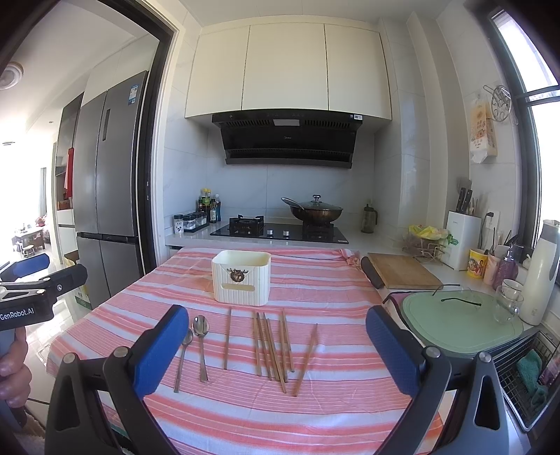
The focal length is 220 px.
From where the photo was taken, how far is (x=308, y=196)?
151.9cm

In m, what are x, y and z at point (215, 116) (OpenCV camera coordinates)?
(-0.365, -0.755, 1.094)

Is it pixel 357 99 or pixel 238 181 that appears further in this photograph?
pixel 238 181

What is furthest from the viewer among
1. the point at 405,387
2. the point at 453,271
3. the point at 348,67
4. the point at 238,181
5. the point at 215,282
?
the point at 238,181

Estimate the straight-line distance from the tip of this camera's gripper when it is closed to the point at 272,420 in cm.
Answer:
26.7

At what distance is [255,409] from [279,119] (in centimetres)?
130.3

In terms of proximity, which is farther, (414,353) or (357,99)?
(357,99)

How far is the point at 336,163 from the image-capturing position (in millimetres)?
1360

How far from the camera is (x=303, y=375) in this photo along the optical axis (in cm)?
35.1

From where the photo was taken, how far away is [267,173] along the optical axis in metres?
1.517

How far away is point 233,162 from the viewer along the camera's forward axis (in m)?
1.453

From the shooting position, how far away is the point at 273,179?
4.990 feet

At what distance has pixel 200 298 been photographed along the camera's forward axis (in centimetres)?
61.4

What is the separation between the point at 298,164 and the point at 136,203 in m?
1.060

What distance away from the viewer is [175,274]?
76.4 cm

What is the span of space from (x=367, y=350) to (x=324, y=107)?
116.2 cm

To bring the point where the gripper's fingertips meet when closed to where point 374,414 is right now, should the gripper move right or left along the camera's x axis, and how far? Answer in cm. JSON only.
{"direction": "right", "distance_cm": 16.1}

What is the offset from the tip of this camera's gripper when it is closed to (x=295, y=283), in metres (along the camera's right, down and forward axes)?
(0.065, 0.108, 0.614)

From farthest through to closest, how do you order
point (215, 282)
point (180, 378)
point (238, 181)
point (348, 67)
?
point (238, 181) > point (348, 67) > point (215, 282) > point (180, 378)

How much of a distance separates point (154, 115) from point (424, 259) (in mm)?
1523

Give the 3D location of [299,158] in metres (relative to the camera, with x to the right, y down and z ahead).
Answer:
(0.156, -0.563, 1.369)

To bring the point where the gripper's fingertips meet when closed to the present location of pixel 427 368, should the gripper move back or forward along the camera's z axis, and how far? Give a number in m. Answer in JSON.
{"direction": "back", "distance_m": 0.073}

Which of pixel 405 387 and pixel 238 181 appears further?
pixel 238 181

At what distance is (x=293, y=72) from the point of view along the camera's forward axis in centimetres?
96.8

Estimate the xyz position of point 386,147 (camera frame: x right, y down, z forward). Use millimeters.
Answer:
(685, -587, 1118)

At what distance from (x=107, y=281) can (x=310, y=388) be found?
1.572m

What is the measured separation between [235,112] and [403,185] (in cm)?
102.4
